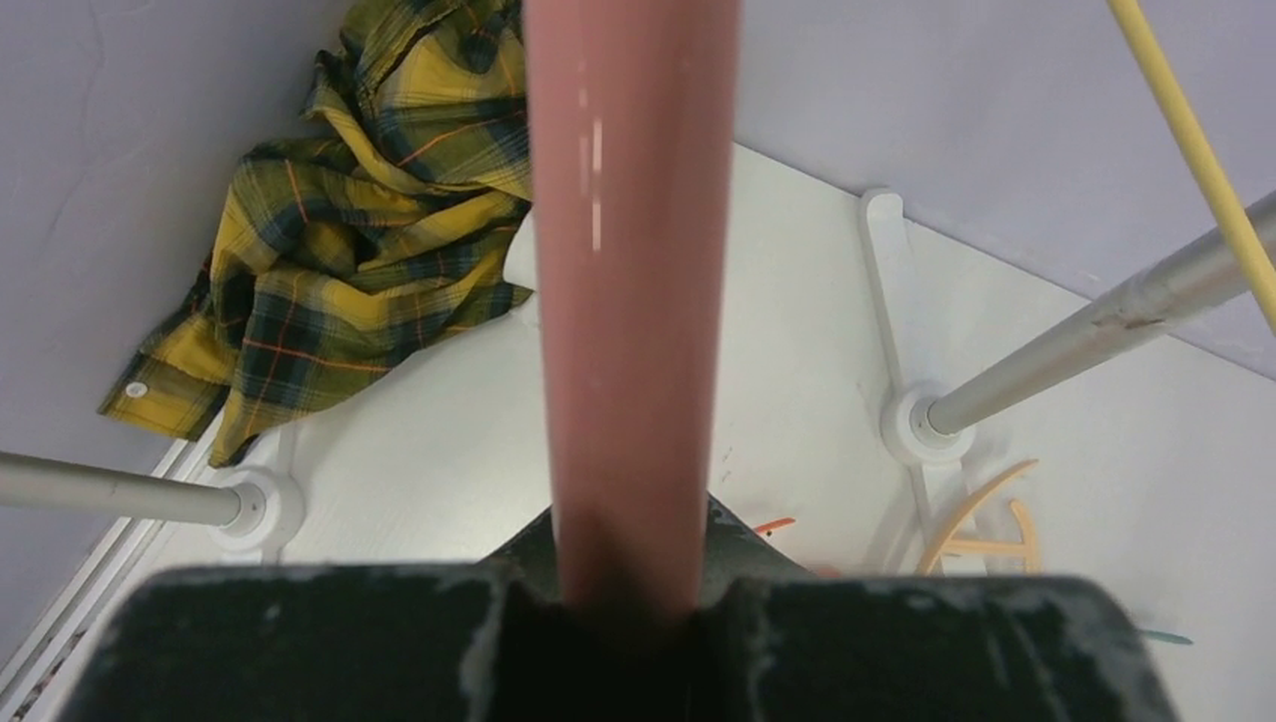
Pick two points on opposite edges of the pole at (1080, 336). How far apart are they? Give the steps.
Real size ≈ 2.3 cm
Endpoints: (1069, 316), (1095, 364)
Size in pixels = √((1095 - 1069)² + (364 - 316)²) = 55 px
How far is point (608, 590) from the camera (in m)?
0.06
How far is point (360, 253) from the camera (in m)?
0.50
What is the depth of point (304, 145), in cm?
49.5
